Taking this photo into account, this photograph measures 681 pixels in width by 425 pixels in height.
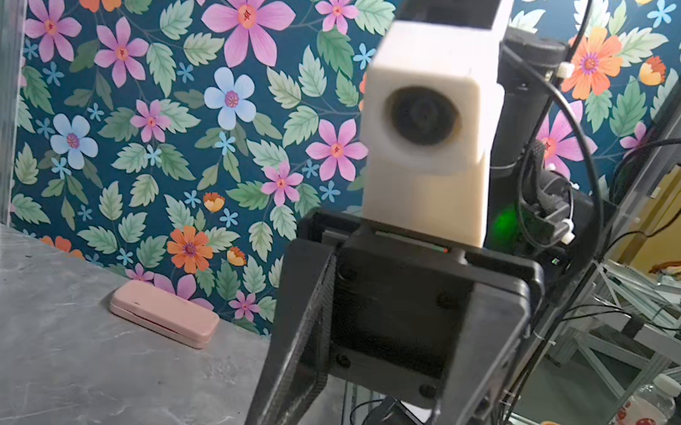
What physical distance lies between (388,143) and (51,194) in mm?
856

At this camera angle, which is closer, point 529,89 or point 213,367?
point 529,89

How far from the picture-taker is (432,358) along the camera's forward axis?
17.7cm

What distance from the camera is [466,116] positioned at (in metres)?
0.119

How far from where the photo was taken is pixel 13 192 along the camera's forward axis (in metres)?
0.790

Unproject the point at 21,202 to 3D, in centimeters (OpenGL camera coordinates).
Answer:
(-60.7, 1.4, -79.2)

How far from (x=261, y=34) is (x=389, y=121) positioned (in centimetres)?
62.5

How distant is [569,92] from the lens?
673 millimetres

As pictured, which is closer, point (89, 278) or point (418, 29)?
point (418, 29)

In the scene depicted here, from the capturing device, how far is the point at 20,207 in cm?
79.5

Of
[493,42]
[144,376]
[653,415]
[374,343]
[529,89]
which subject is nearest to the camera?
[493,42]

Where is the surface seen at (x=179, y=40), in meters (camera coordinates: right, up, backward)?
(-0.258, 0.250, -0.707)

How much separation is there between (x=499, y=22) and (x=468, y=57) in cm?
1.7

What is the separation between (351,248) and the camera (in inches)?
6.63

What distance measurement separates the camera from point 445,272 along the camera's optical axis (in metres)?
0.162

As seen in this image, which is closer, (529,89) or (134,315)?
(529,89)

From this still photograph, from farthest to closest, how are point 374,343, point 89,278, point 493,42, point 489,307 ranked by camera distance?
point 89,278 → point 374,343 → point 489,307 → point 493,42

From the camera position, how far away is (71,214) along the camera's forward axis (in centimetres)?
79.1

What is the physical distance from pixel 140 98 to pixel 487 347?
0.743 meters

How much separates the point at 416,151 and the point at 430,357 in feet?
0.291

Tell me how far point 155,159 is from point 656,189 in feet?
2.688

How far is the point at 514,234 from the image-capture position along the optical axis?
270 mm

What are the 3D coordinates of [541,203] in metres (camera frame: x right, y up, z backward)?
(0.128, 0.003, -0.275)
